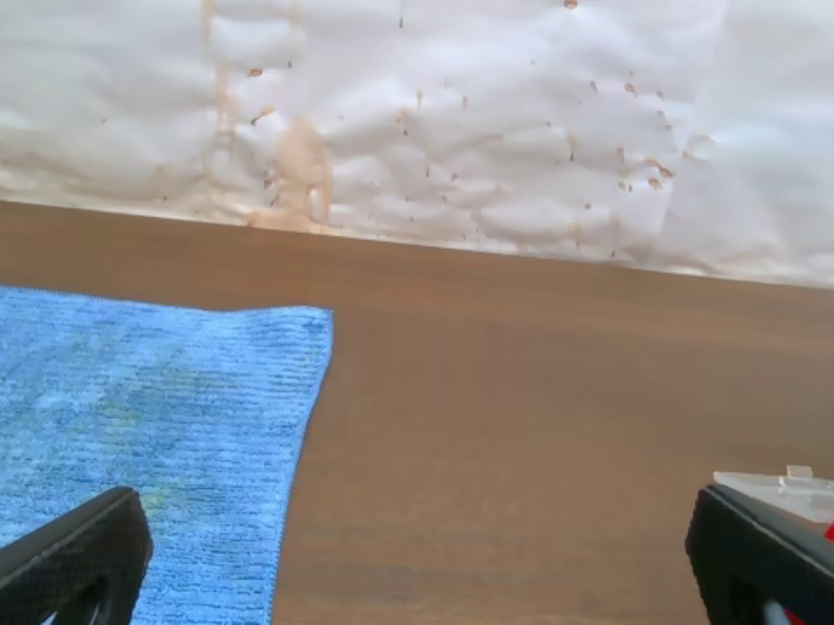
### How far should I advance the hand so its fingertips are level with the blue cloth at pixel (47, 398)? Give it in mm. A rough figure will do.
201 millimetres

### Tell me the sideways distance I'd have to cover to line up with the blue cloth. Give it in mm. A rough figure will do.
left by 234 millimetres

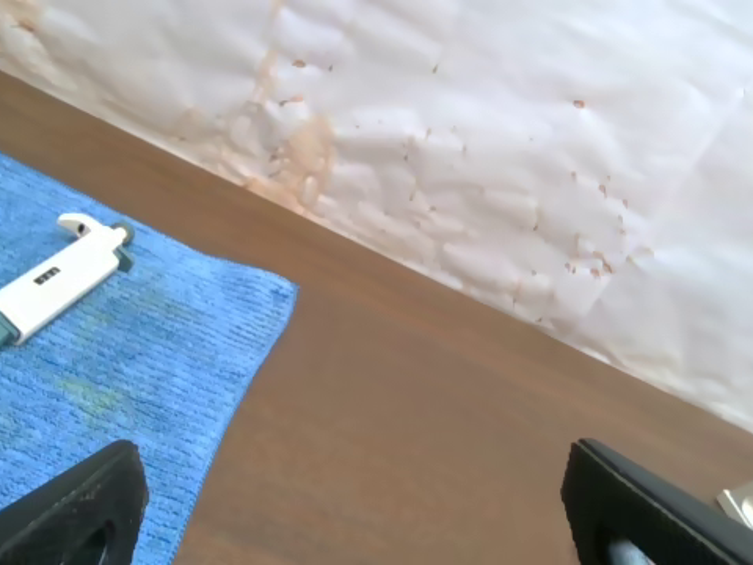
### How far should I advance the hand so its fingertips are level with the blue cloth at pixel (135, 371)? Give it in mm. A rough figure will do.
177 millimetres

### Tell me the sideways distance I'd have to cover to line up with the blue cloth. Give it in mm. A rough figure will do.
left by 139 millimetres

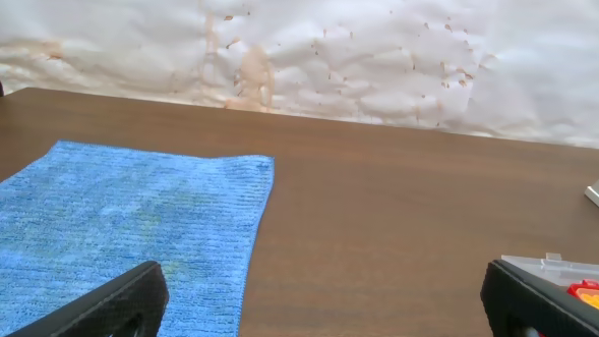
### How far should I advance the hand so its fingertips are level with the blue cloth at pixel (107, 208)? Give it in mm. A rough figure will do.
202 millimetres

### Tell me the sideways distance I'd have to cover to line up with the blue cloth. Give it in mm. A rough figure will do.
left by 235 millimetres

